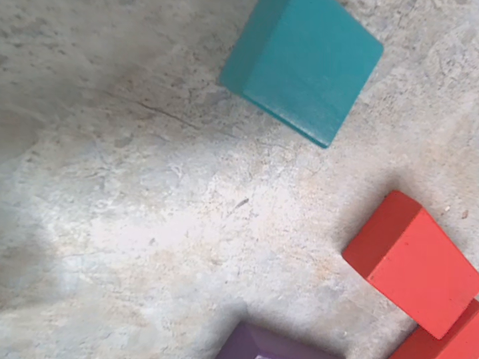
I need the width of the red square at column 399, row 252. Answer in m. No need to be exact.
~0.03 m
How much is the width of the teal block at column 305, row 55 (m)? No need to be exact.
~0.03 m
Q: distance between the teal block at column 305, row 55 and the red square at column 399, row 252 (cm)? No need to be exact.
~7 cm
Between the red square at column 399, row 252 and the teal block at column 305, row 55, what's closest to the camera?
The teal block
